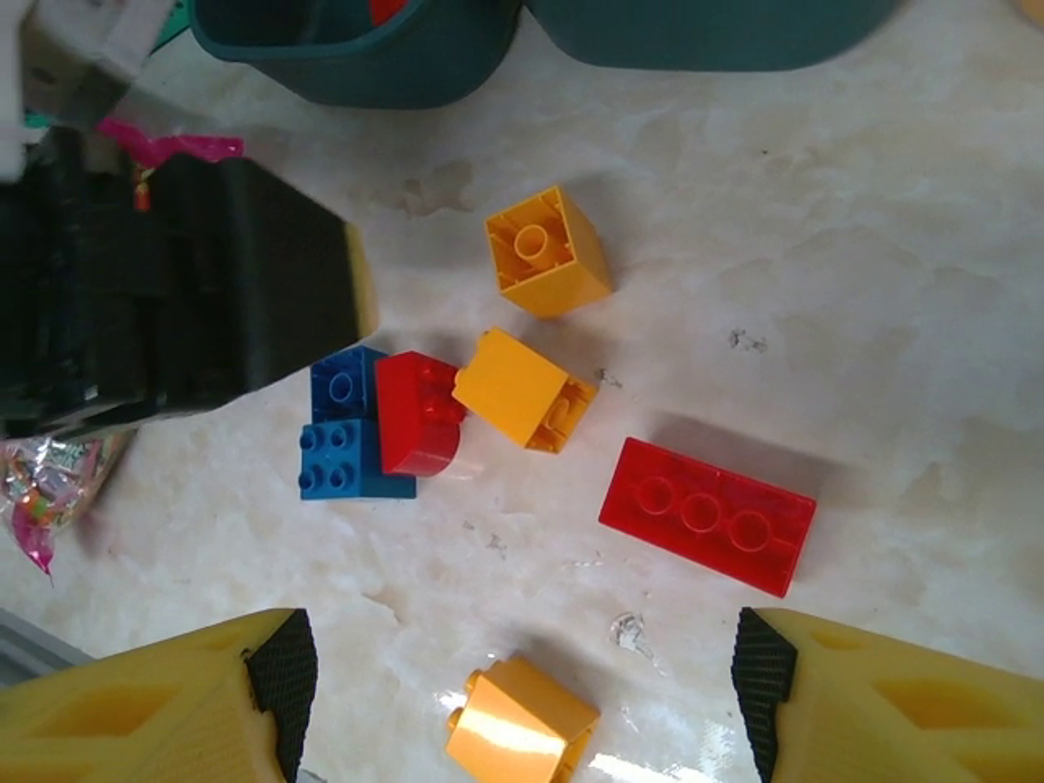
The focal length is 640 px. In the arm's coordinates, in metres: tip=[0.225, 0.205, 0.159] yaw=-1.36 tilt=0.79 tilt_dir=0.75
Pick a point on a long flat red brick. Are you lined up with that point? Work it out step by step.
Long flat red brick: at (707, 514)
Where the gripper would land if it went straight down: (721, 574)
Error right in the picture ≈ 0.000 m
Error up in the picture ≈ 0.020 m
Picture right, in the arm's axes = (cos(yaw), sin(yaw)) = (cos(-1.36), sin(-1.36)) = (0.209, -0.978)
Picture up, in the arm's axes = (-sin(yaw), cos(yaw)) = (0.978, 0.209)
Move = error right · picture right + error up · picture up = 0.000 · (0.209, -0.978) + 0.020 · (0.978, 0.209) = (0.020, 0.004) m
New position = tip + move = (0.225, 0.205) + (0.020, 0.004) = (0.245, 0.209) m
Distance to move = √(0.020² + 0.004²) = 0.02040 m
Lined up (within 0.02 m)? 0.02040 ≥ 0.02, so no
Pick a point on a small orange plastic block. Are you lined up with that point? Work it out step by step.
Small orange plastic block: at (519, 726)
Where the gripper would land if it went straight down: (721, 574)
Error right in the picture ≈ -0.064 m
Error up in the picture ≈ -0.049 m
Picture right, in the arm's axes = (cos(yaw), sin(yaw)) = (cos(-1.36), sin(-1.36)) = (0.209, -0.978)
Picture up, in the arm's axes = (-sin(yaw), cos(yaw)) = (0.978, 0.209)
Move = error right · picture right + error up · picture up = -0.064 · (0.209, -0.978) + (-0.049) · (0.978, 0.209) = (-0.061, 0.052) m
New position = tip + move = (0.225, 0.205) + (-0.061, 0.052) = (0.164, 0.257) m
Distance to move = √((-0.061)² + 0.052²) = 0.080 m
Lined up (within 0.02 m)? 0.080 ≥ 0.02, so no
